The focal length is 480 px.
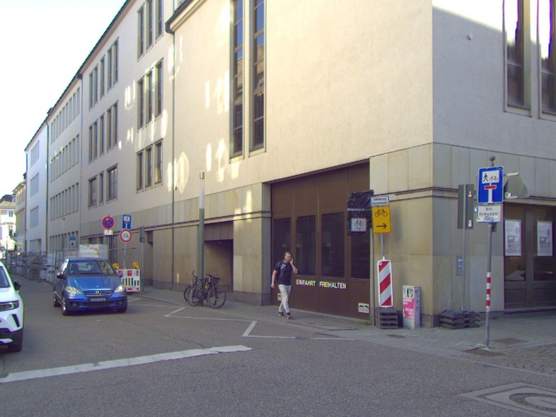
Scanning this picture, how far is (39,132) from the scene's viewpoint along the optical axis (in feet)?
178

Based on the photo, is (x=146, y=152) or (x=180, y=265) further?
(x=146, y=152)

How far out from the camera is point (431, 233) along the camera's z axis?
37.2ft

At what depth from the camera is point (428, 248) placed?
1127 centimetres

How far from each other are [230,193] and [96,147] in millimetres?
19818

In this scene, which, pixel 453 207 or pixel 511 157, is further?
pixel 511 157

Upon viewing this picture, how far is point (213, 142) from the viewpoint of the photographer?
63.6ft

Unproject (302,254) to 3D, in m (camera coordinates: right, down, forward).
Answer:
(0.90, 1.67, 18.41)

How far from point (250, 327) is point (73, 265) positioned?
22.8 feet

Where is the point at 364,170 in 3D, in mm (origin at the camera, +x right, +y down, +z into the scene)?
(2277, -972, 13463)

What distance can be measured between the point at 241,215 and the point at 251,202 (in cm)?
72

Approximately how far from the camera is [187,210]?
69.3ft

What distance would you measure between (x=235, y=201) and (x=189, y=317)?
687cm

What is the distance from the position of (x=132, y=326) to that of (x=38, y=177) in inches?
2044

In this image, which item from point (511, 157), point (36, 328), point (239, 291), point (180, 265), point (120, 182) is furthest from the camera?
point (120, 182)

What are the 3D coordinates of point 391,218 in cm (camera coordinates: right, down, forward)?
(267, 25, 1200)

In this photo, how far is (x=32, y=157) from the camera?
59.6m

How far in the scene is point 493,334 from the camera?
996cm

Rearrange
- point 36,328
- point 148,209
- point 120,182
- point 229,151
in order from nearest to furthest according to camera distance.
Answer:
point 36,328 → point 229,151 → point 148,209 → point 120,182

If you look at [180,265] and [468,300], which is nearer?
[468,300]

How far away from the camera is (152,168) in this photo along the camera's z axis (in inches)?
969

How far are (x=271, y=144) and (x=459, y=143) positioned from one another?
614cm

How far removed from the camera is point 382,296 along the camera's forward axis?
1157cm
